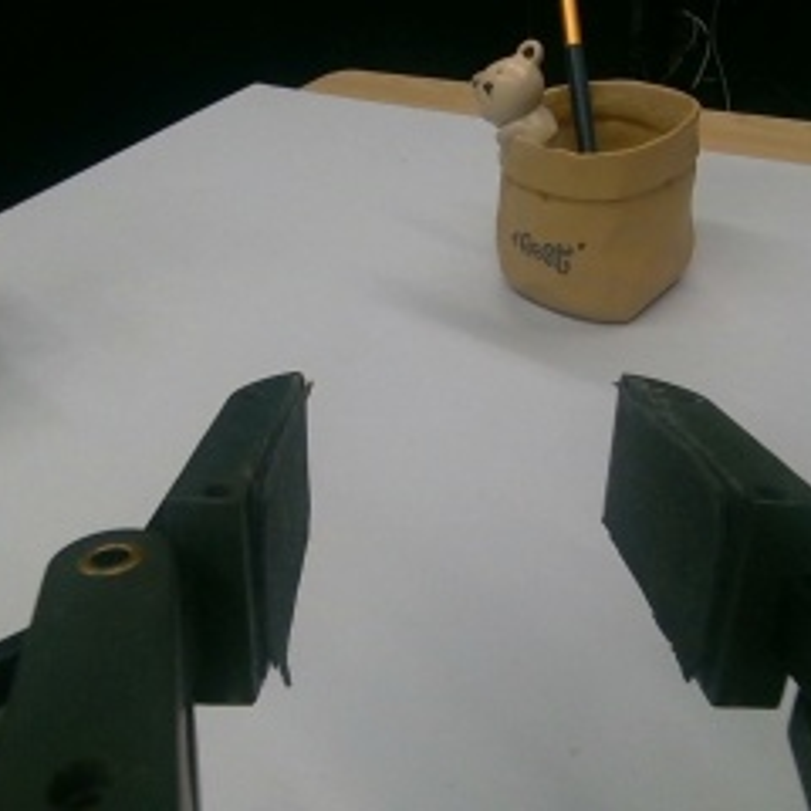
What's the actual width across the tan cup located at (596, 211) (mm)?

It's about 75 millimetres across.

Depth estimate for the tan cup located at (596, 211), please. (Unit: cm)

It's roughly 28.0 centimetres from the lens.

